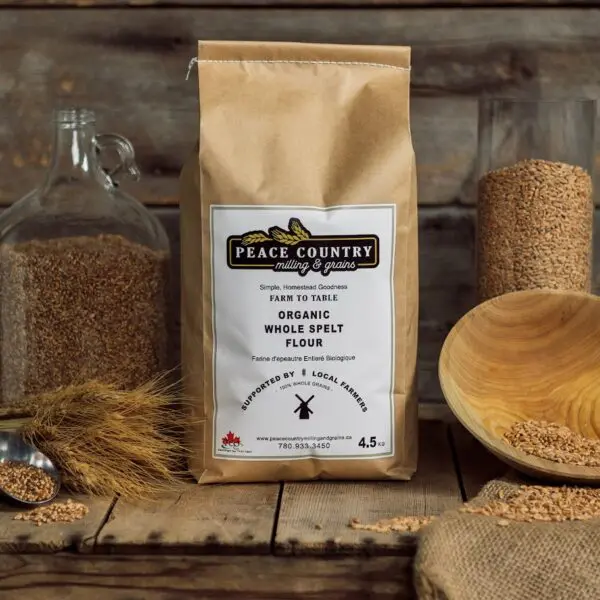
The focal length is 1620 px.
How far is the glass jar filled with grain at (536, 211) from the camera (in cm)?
155.7
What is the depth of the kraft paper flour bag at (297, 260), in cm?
144.4
